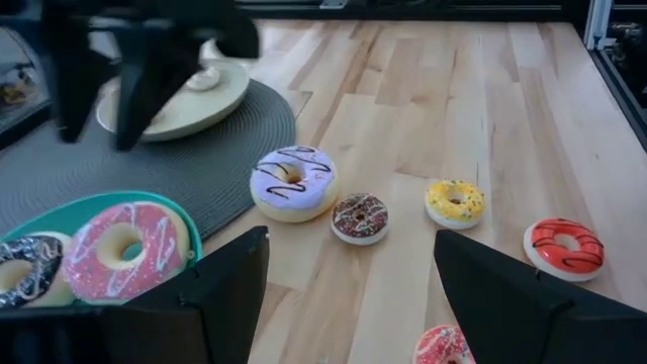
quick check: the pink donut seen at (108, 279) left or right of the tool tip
left
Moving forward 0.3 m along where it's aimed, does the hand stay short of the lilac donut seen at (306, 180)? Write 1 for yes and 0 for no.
0
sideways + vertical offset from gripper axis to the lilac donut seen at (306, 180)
Go 2.8 cm left and 3.8 cm down.
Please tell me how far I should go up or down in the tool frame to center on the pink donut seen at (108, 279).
It's 8.0 cm down.
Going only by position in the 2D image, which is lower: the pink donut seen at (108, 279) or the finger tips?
In the 2D image, the pink donut seen at (108, 279) appears lower than the finger tips.
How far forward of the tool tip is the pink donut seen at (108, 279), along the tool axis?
8.8 cm from the fingertips.
